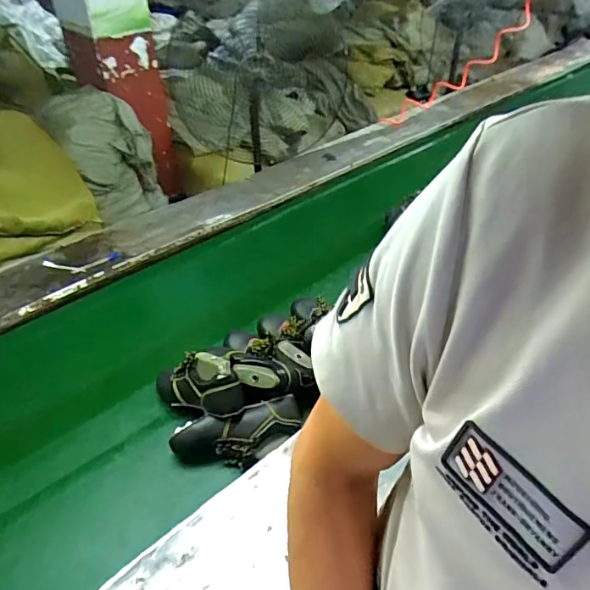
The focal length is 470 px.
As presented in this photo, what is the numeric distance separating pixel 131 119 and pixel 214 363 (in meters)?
1.77

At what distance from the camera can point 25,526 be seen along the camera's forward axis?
896 millimetres

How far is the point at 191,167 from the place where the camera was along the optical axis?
2781 mm

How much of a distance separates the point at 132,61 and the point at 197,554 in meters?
2.33

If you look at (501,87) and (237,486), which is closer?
(237,486)

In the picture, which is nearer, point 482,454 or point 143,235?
point 482,454

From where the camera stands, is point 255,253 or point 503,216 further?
point 255,253

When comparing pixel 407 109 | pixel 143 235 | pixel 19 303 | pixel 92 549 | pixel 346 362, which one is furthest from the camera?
pixel 407 109

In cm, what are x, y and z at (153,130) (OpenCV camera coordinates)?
(-73.2, -85.0, 244.7)

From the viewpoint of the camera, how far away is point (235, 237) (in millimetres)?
1579

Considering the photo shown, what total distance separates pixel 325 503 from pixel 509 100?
8.454ft

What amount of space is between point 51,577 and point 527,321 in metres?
0.95

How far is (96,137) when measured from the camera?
215.7 cm

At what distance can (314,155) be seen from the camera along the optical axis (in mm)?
1891

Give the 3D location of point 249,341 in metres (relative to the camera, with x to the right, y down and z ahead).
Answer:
(-0.110, 0.112, 1.150)

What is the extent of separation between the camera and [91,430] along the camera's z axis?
42.03 inches

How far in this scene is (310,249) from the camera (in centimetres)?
170.5

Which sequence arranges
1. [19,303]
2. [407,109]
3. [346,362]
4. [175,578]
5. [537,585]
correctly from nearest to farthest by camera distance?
[537,585]
[346,362]
[175,578]
[19,303]
[407,109]

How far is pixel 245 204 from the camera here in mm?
1686

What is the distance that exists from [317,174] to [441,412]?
1.65 metres

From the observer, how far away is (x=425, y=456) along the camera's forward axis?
246 mm

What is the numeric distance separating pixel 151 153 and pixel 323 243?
1.22 m

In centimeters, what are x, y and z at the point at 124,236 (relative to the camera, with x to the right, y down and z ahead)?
(-56.0, -19.3, 155.5)
